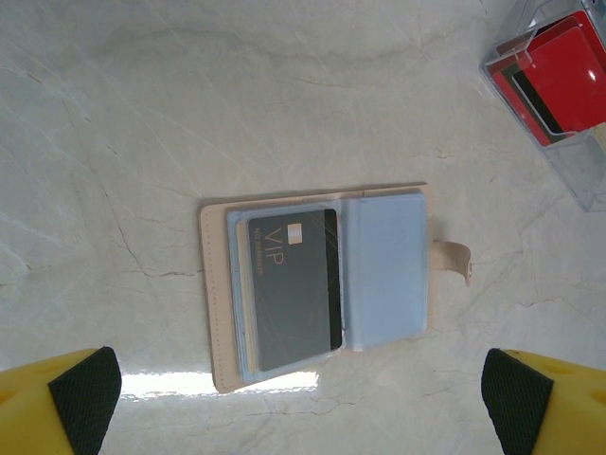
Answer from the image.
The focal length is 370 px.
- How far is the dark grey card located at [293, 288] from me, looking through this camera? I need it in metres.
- 0.208 m
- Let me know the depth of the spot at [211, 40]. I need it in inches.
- 7.2 in
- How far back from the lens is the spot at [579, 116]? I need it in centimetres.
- 27.2 cm
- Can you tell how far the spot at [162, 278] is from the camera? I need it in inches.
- 7.3 in
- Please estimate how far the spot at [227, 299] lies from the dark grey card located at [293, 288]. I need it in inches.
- 1.4 in
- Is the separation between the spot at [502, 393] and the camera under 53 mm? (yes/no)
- no
